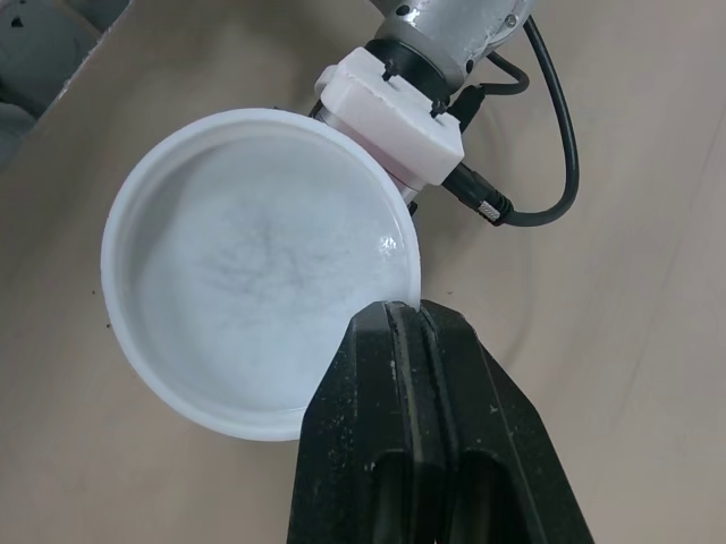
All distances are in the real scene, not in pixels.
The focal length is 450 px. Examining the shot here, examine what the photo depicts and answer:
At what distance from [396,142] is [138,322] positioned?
0.312 feet

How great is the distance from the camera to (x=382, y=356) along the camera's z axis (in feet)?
0.226

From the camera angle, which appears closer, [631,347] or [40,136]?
[40,136]

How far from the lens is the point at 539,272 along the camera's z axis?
28.0 cm

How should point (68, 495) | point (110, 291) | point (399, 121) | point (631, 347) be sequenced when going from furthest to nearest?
point (631, 347)
point (68, 495)
point (399, 121)
point (110, 291)

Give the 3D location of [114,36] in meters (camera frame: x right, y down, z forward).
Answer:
(-0.126, -0.118, 0.217)

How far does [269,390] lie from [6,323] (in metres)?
0.167

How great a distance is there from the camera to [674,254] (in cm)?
31.9

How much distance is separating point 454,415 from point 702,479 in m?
0.363

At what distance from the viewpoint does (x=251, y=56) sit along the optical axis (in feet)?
0.774

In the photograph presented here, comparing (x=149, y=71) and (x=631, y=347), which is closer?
(x=149, y=71)

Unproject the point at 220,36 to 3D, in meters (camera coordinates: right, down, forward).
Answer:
(-0.077, -0.126, 0.232)

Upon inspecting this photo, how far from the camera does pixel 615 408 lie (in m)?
0.292

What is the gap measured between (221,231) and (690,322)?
349 mm

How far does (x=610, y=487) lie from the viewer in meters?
0.286

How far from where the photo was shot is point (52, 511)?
19.5 cm

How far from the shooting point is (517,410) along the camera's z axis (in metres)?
0.063

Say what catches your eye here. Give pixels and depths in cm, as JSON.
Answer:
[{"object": "lid", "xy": [255, 266], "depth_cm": 10.8}]
